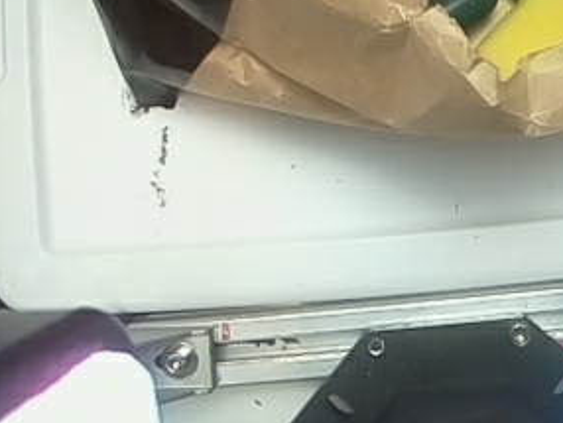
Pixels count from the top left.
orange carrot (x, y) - Can't see any orange carrot.
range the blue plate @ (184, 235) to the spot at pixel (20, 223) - No blue plate in this image.
